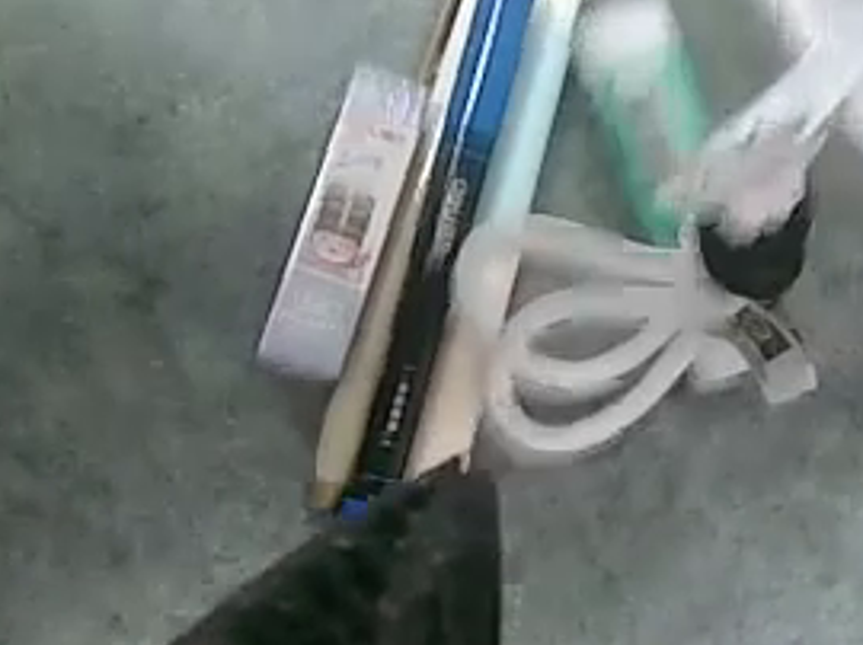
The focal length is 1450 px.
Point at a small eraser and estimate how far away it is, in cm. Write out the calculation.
Pixel: (321, 295)
Opposite edges: (293, 375), (397, 76)
Span in the image = √((397 - 293)² + (375 - 76)²) = 317 px
Actual span ≈ 6.1 cm
Depth = focal length × actual span / span in the image = 1450 × 6.1 / 317 = 27.9 cm
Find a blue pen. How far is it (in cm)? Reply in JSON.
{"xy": [490, 55], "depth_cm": 28.4}
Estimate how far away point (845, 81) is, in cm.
20.8
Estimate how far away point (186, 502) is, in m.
0.278
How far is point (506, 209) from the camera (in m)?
0.288
